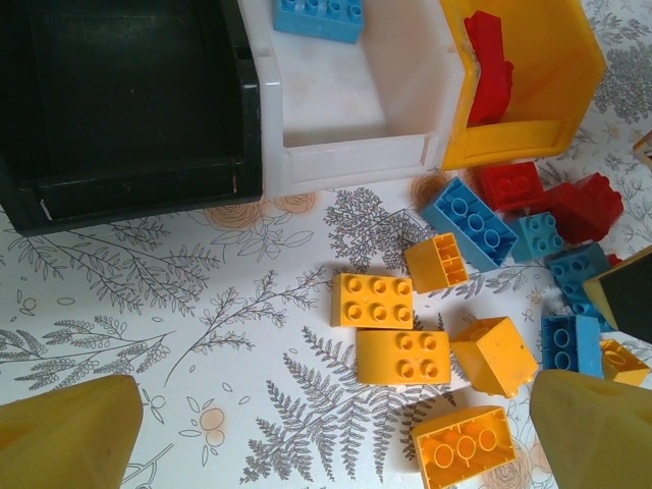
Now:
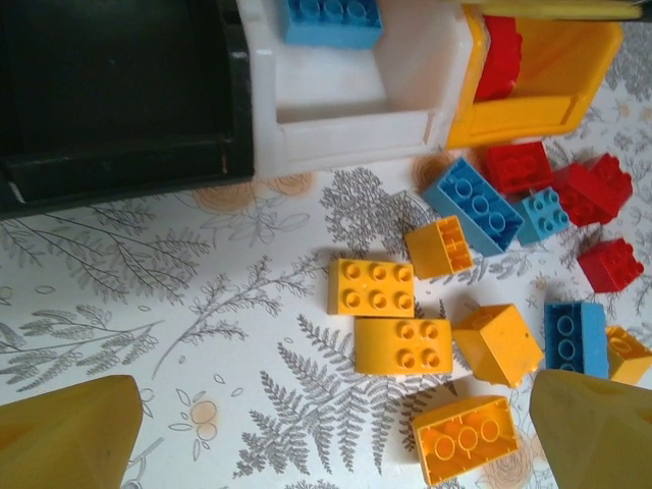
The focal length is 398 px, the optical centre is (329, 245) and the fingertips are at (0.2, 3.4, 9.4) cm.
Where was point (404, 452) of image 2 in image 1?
[405, 461]
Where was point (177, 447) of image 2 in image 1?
[186, 452]
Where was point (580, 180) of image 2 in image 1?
[572, 199]
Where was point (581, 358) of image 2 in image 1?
[576, 369]
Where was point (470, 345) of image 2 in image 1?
[467, 357]
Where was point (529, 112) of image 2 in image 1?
[520, 135]
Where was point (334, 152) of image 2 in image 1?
[337, 173]
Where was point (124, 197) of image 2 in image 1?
[141, 215]
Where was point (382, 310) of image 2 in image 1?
[382, 322]
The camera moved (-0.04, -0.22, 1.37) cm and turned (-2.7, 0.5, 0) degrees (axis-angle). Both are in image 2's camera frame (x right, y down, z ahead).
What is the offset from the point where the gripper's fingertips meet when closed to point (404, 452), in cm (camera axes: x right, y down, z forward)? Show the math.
Match in image 1: (405, 461)
Lens distortion: small
With the camera's turn undone = (405, 461) rotated by (2.7, -0.5, 0) degrees = (400, 437)
Disparity in y = 437 - 452 = -15 px
Pixels from centre = 437 - 245 = 192 px
Depth = (focal length · move down - pixels from centre · move ahead) / disparity = (398 · (-0.22) - 192 · 1.37) / (-15) = (-87.56 - 263.04) / (-15) = -350.6 / (-15) = 23.4 cm
Right of the camera ≈ 4.5 cm
Down from the camera ≈ 12.3 cm
Offset = (right, down, depth) - fingertips = (4.5, 12.3, 23.4) - (0.2, 3.4, 9.4) = (4.3, 8.9, 14.0) cm
Is that point where the fingertips would close? no
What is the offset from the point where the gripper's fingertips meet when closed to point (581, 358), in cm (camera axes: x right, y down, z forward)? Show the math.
Match in image 1: (576, 369)
Lens distortion: small
With the camera's turn undone = (576, 369) rotated by (2.7, -0.5, 0) degrees = (568, 348)
Disparity in x = 568 - 581 = -13 px
Pixels from centre = 568 - 329 = 239 px
Depth = (focal length · move right - pixels from centre · move ahead) / disparity = (398 · (-0.04) - 239 · 1.37) / (-13) = (-15.92 - 327.43) / (-13) = -343.35 / (-13) = 26.4 cm
Right of the camera ≈ 16.9 cm
Down from the camera ≈ 7.6 cm
Offset = (right, down, depth) - fingertips = (16.9, 7.6, 26.4) - (0.2, 3.4, 9.4) = (16.7, 4.2, 17.0) cm
Is that point where the fingertips would close? no
